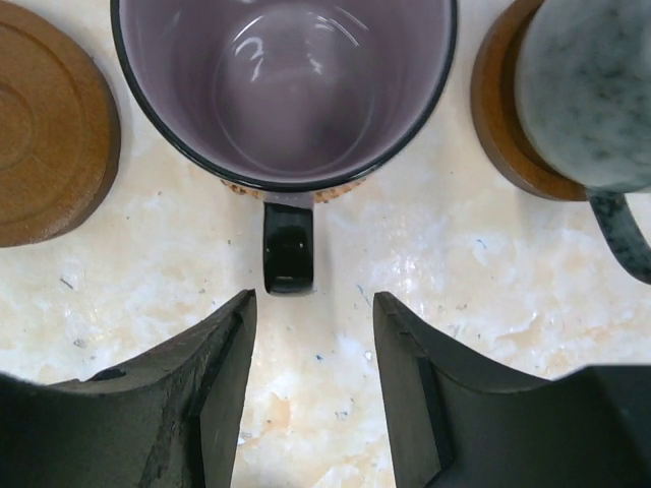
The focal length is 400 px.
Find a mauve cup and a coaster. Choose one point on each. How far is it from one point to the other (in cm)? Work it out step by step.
Mauve cup: at (290, 99), depth ≈ 18.8 cm
Coaster: at (59, 122), depth ≈ 17.9 cm
Difference in the image plane ≈ 10.5 cm
Depth difference = 18.8 - 17.9 = 0.9 cm
Straight-line distance = √(difference in the image plane² + depth difference²) = √(10.5² + 0.9²) = 10.5 cm
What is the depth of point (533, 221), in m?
0.207
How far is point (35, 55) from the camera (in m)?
0.174
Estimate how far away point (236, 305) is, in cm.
12.6
